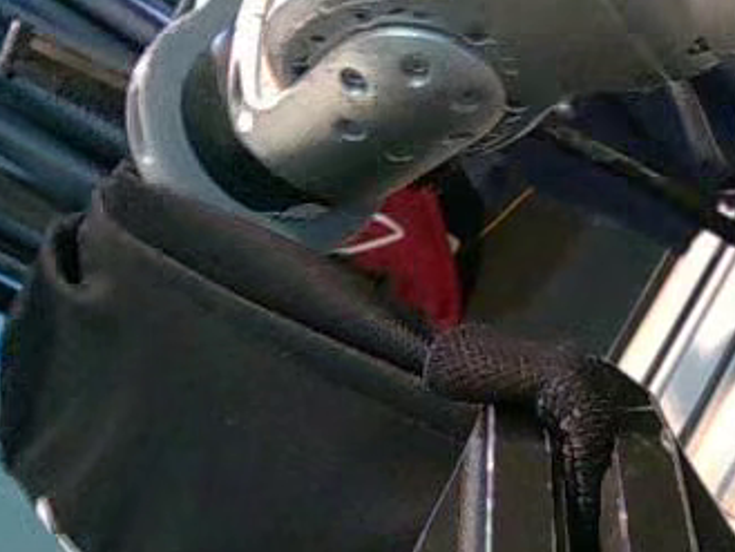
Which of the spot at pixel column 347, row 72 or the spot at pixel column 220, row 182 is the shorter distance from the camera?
the spot at pixel column 347, row 72

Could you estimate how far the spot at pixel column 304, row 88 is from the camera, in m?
about 0.192 metres

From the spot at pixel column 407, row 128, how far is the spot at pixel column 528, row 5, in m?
about 0.045 metres

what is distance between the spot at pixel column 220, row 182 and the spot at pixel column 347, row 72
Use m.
about 0.055 metres

